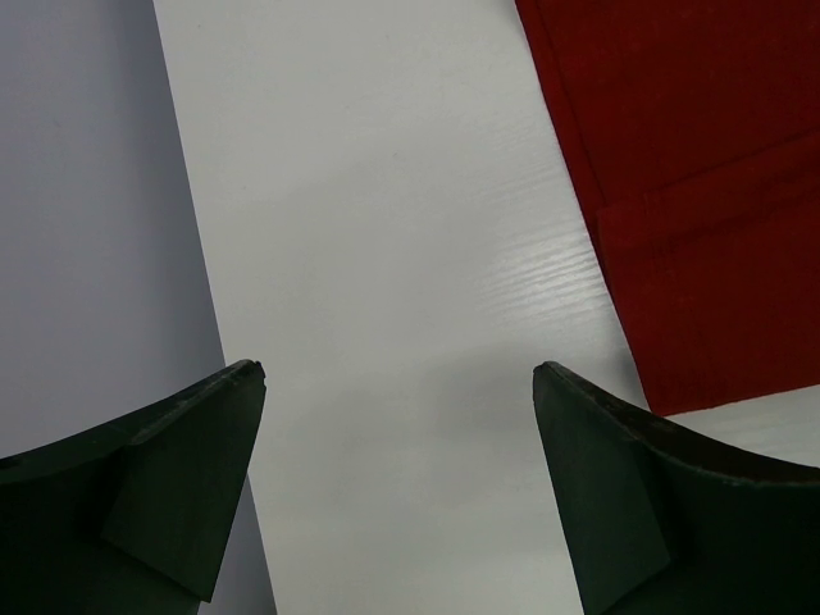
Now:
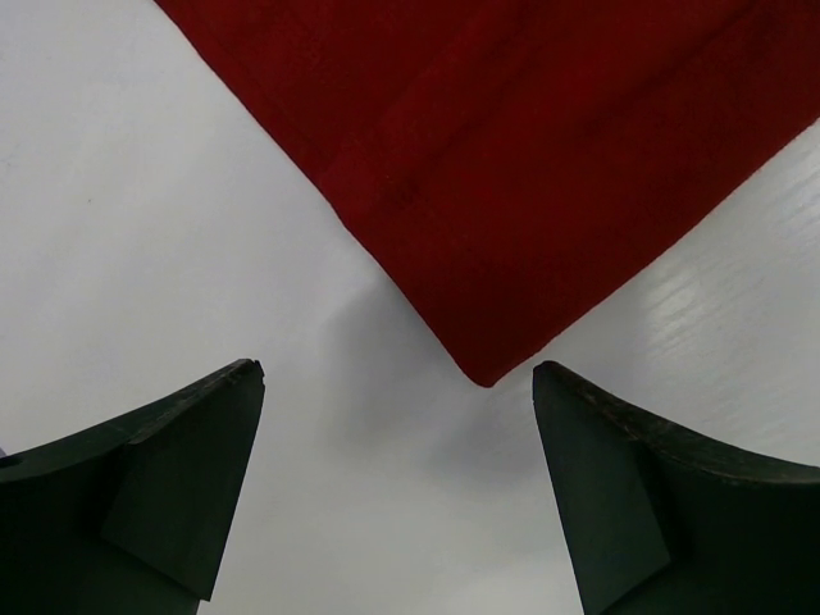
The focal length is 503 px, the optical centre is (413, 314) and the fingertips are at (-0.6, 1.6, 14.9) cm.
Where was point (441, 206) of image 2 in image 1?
[686, 269]
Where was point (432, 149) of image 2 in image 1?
[701, 225]
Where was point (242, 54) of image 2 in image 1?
[577, 104]
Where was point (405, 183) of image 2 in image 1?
[666, 241]
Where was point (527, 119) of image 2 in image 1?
[789, 234]
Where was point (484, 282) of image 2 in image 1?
[692, 339]
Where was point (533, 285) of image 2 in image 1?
[734, 355]
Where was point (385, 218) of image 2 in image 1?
[636, 261]
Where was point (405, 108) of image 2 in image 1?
[693, 188]
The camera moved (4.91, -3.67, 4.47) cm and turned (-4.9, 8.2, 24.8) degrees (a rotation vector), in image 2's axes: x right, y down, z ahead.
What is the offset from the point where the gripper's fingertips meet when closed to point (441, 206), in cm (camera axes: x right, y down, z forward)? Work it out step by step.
Same point in image 1: (686, 269)
Lens distortion: small
Without the rotation = (686, 269) rotated by (4.9, -8.2, -24.8) degrees = (555, 139)
Parallax in x = 555 - 441 = 114 px
Pixels from centre = 555 - 413 = 142 px
Depth = (focal length × move right - pixels from centre × move ahead) / parallax = (503 × 4.91 - 142 × 4.47) / 114 = (2469.73 - 634.74) / 114 = 1834.99 / 114 = 16.1 cm
Right of the camera = (x - centre x) × depth / focal length = (441 - 413) × 16.1 / 503 = 0.9 cm
Down from the camera = (y - centre y) × depth / focal length = (206 - 314) × 16.1 / 503 = -3.5 cm
From the fingertips = (right, down, depth) - fingertips = (0.9, -3.5, 16.1) - (-0.6, 1.6, 14.9) = (1.5, -5.1, 1.2) cm
Between the fingers? no
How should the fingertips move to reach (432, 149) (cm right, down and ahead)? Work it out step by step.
Same point in image 1: (701, 225)
Lens distortion: small
Without the rotation = (701, 225) rotated by (4.9, -8.2, -24.8) degrees = (552, 93)
Parallax in x = 552 - 432 = 120 px
Pixels from centre = 552 - 413 = 139 px
Depth = (focal length × move right - pixels from centre × move ahead) / parallax = (503 × 4.91 - 139 × 4.47) / 120 = (2469.73 - 621.33) / 120 = 1848.4 / 120 = 15.4 cm
Right of the camera = (x - centre x) × depth / focal length = (432 - 413) × 15.4 / 503 = 0.6 cm
Down from the camera = (y - centre y) × depth / focal length = (149 - 314) × 15.4 / 503 = -5.1 cm
From the fingertips = (right, down, depth) - fingertips = (0.6, -5.1, 15.4) - (-0.6, 1.6, 14.9) = (1.2, -6.7, 0.5) cm
Between the fingers? no
